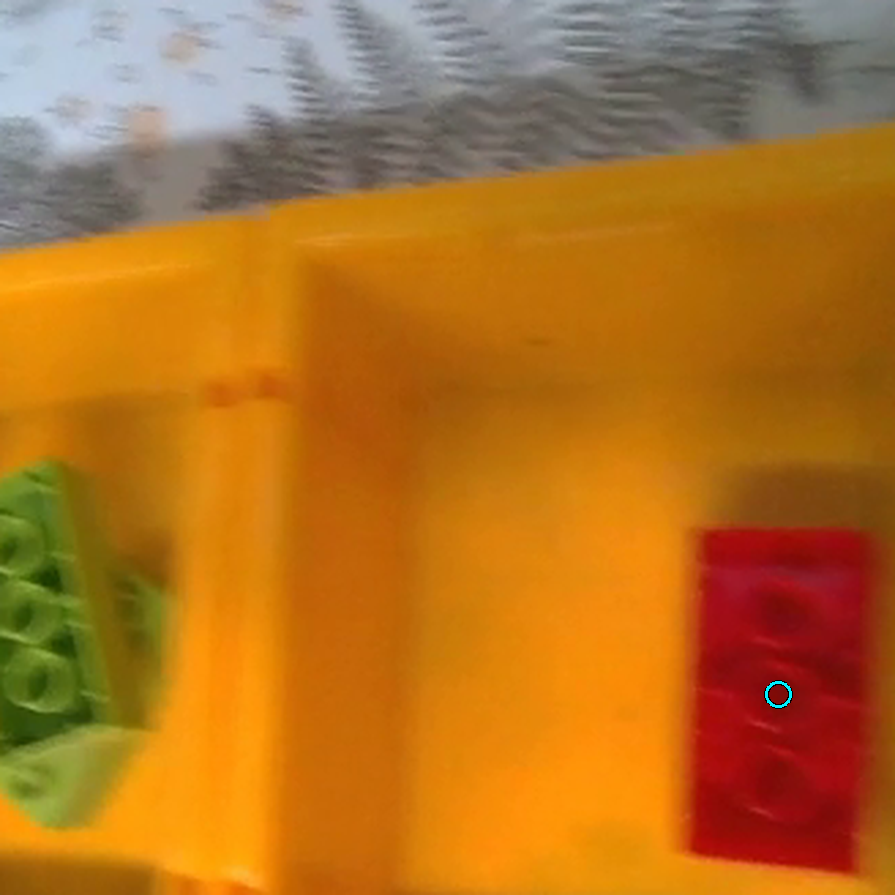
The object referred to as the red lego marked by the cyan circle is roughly 6.3 centimetres long.
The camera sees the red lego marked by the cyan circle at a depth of 20.1 centimetres.
